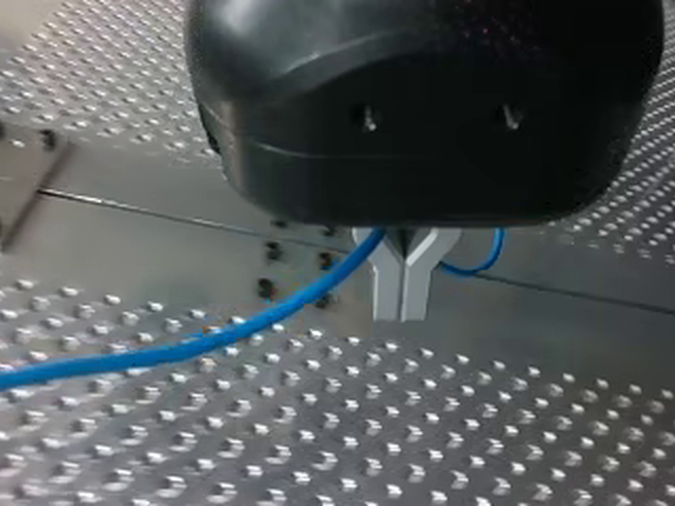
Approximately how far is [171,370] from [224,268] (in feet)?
0.235

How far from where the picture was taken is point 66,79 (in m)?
0.446

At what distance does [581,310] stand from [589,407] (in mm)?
75

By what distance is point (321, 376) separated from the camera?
30.6cm

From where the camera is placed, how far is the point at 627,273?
0.425 m

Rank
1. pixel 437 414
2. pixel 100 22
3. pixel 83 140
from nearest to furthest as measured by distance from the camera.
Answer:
1. pixel 437 414
2. pixel 83 140
3. pixel 100 22

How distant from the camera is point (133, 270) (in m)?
0.330

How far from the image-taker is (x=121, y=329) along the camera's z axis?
301mm

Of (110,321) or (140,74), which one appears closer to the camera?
(110,321)

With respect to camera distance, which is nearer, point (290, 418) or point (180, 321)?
point (290, 418)

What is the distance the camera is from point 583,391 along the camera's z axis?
0.337 m

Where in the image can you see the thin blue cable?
[161,355]

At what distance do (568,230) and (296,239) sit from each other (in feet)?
0.651

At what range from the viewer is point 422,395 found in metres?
0.311

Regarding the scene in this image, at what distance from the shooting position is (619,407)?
33.3 centimetres

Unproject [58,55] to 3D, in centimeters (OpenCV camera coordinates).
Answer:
(-19.8, -13.9, 46.5)

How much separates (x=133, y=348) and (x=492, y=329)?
190mm

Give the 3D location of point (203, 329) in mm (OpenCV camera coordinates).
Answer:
(-65, 37, 311)
